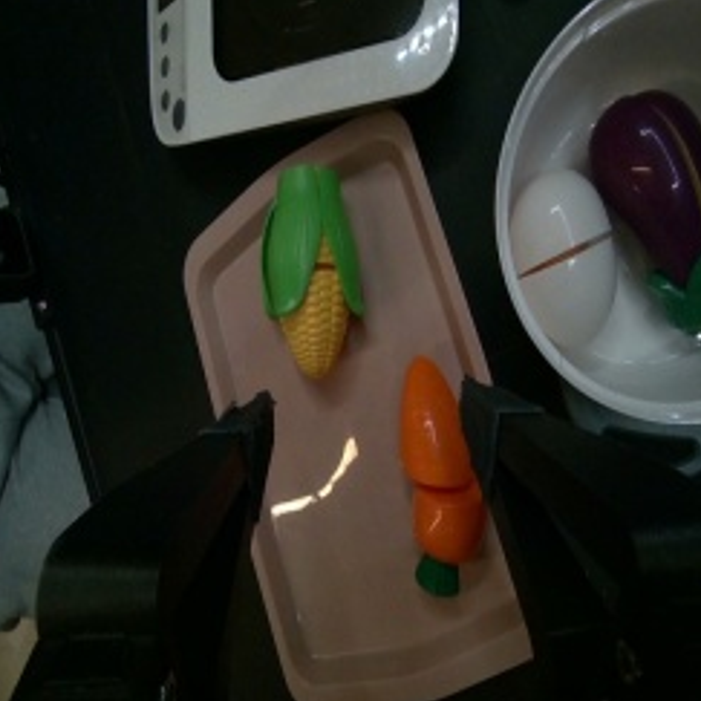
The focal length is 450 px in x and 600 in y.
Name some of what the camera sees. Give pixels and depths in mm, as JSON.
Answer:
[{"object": "pink tray", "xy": [364, 607], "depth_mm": 242}, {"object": "purple eggplant", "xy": [662, 165], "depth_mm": 167}, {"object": "corn cob", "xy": [310, 269], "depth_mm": 213}, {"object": "white egg", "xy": [561, 229], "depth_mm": 179}, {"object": "orange carrot", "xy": [439, 463], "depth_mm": 197}]

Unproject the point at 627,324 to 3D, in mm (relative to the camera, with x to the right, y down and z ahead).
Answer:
(118, -8, 193)

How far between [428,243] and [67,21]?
301 millimetres

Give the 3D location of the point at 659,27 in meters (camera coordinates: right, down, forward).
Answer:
(0.111, -0.087, 0.163)

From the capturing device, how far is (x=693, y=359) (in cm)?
18.2

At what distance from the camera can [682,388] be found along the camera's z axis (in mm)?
166

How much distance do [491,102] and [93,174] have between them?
267 millimetres

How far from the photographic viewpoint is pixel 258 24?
23.1 centimetres

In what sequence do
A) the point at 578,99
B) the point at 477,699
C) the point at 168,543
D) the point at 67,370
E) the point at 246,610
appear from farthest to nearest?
the point at 67,370, the point at 246,610, the point at 477,699, the point at 578,99, the point at 168,543

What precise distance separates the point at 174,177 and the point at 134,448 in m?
0.137

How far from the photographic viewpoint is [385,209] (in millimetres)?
238

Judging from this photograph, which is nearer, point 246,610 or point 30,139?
point 246,610

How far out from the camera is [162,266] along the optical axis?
29.2 cm

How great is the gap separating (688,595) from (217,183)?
26.8 centimetres

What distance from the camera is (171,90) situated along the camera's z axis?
0.834 feet

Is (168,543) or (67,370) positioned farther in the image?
(67,370)

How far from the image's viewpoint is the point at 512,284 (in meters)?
0.167

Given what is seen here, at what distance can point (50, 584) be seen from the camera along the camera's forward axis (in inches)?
2.72
